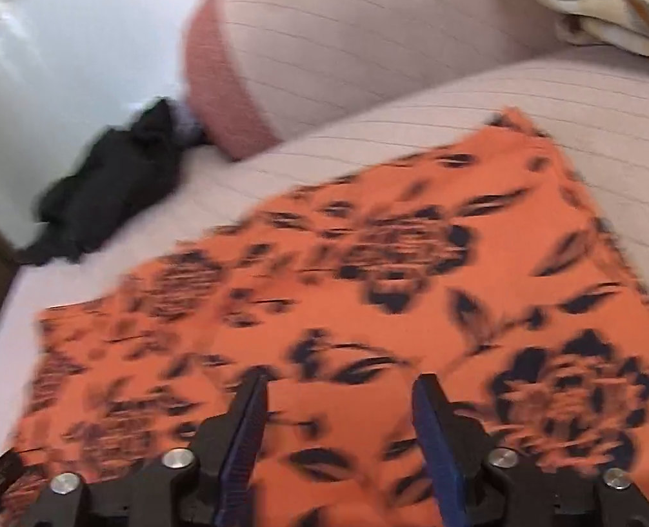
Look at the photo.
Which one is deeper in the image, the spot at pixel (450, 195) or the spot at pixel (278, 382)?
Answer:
The spot at pixel (450, 195).
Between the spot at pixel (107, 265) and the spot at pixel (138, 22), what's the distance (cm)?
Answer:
53.9 centimetres.
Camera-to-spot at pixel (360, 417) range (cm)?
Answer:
13.9 centimetres.
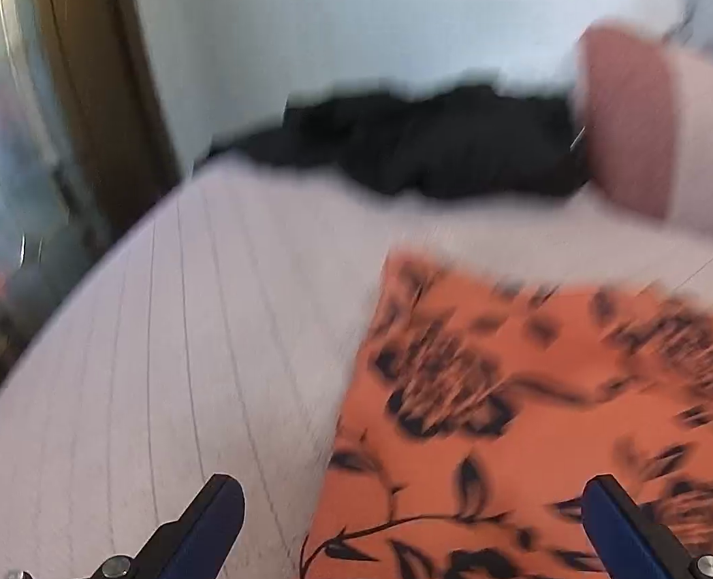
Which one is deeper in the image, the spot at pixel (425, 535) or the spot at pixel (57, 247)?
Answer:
The spot at pixel (57, 247).
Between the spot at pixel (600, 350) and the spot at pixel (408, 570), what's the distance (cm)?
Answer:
16.4 centimetres.
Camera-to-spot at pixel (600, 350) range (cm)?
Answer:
21.3 centimetres.
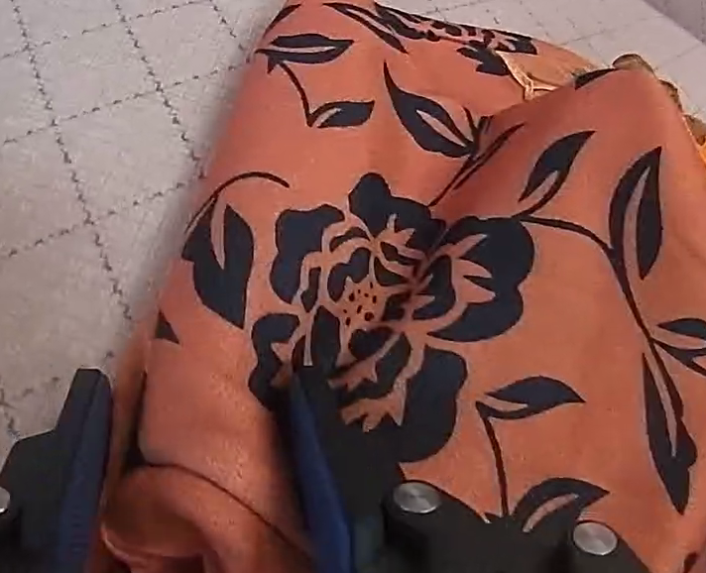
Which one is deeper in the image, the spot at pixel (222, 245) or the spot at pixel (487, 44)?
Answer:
The spot at pixel (487, 44).
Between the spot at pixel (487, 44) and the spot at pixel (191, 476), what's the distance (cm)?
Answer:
19.9 centimetres.
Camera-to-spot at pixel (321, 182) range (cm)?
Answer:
14.7 centimetres.
